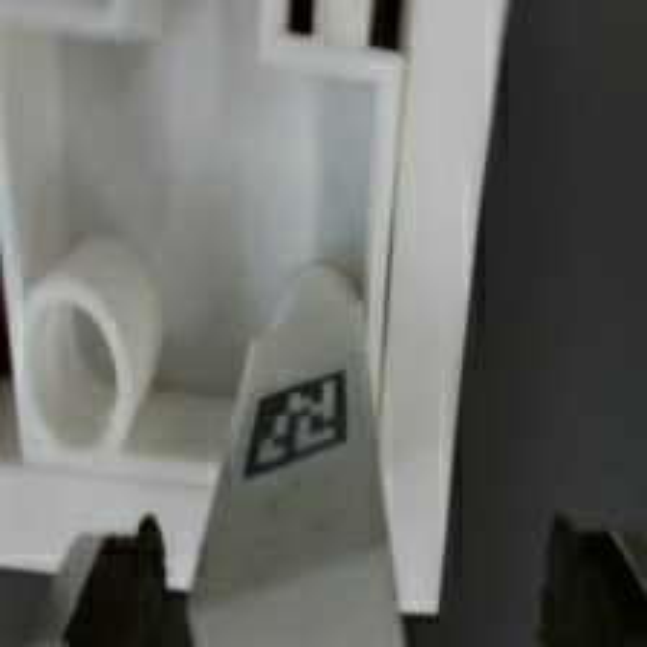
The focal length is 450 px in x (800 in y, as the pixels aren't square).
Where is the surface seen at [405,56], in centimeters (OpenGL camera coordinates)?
(1.9, 3.6, -11.2)

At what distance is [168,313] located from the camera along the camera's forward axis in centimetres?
15.1

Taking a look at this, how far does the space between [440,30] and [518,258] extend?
0.061m

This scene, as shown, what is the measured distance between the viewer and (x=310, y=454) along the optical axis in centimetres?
8.6

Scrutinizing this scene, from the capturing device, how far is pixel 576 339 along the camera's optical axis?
15.3 centimetres

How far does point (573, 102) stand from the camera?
138 mm

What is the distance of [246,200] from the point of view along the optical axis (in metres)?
0.142

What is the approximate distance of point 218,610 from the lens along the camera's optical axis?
69 mm

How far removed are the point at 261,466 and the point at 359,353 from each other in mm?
30

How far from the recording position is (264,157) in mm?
140

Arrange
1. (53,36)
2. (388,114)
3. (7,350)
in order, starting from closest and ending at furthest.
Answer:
(388,114) < (53,36) < (7,350)

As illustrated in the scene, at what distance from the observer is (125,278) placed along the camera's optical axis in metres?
0.141

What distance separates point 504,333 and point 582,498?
0.158 ft

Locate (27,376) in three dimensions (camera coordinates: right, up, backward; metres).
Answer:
(-0.085, -0.009, -0.130)

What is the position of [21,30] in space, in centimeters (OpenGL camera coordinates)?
(-8.2, 4.3, -12.2)

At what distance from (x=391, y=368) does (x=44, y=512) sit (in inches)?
4.10

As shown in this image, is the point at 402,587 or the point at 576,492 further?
the point at 576,492

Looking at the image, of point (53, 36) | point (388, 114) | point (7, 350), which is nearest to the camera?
point (388, 114)

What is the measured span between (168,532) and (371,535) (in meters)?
0.085

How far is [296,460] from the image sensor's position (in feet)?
0.282

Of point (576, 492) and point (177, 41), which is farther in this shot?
point (576, 492)

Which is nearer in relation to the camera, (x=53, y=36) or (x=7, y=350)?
(x=53, y=36)

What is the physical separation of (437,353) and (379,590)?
6.1 cm
